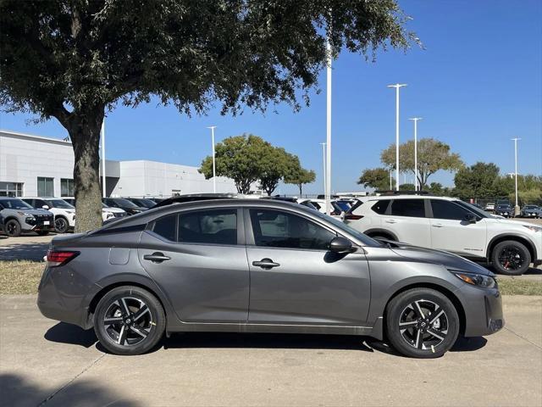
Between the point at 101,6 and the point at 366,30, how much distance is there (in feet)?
15.8

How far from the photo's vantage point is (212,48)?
8.49 metres

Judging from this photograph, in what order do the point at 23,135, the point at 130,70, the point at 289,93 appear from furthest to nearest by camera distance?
the point at 23,135 > the point at 289,93 > the point at 130,70

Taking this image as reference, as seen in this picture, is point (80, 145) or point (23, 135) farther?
point (23, 135)

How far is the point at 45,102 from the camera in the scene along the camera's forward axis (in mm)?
8828

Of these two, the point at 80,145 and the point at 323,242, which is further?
the point at 80,145

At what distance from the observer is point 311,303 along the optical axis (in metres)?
4.89

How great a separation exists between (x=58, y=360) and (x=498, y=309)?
15.0 feet

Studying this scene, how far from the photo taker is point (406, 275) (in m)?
4.89

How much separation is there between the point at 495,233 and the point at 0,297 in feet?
29.5

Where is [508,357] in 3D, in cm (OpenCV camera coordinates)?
(250, 162, 516)

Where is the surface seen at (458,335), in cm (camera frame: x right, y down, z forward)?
(196, 138, 513)

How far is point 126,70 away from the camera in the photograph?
8.81m

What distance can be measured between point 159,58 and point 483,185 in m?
70.3

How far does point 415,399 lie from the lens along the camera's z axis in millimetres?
4031

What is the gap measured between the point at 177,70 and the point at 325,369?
543 cm

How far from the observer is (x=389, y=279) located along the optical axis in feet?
16.0

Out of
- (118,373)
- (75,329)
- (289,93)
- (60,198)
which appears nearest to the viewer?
(118,373)

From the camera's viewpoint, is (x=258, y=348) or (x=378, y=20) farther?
(x=378, y=20)

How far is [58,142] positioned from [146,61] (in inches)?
1838

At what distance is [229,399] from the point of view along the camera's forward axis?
402cm

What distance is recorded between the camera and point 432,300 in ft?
16.2

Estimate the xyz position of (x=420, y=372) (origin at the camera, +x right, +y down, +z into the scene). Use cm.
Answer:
(141, 160, 462)
